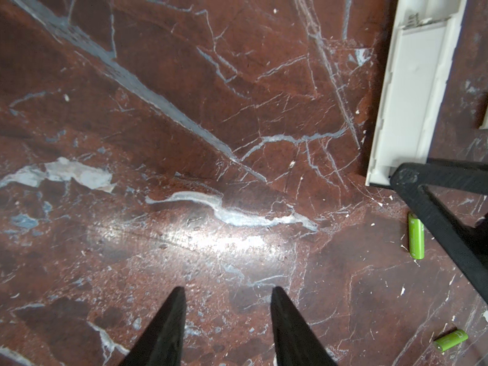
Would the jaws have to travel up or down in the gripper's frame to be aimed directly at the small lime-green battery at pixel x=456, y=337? Down
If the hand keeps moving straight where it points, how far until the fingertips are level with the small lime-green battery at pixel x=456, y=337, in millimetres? ~80 millimetres
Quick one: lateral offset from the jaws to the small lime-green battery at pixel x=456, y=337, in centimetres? Right: 28.1 centimetres
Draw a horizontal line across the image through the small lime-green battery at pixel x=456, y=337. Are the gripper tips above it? Yes
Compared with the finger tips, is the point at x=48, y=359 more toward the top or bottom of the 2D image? Bottom
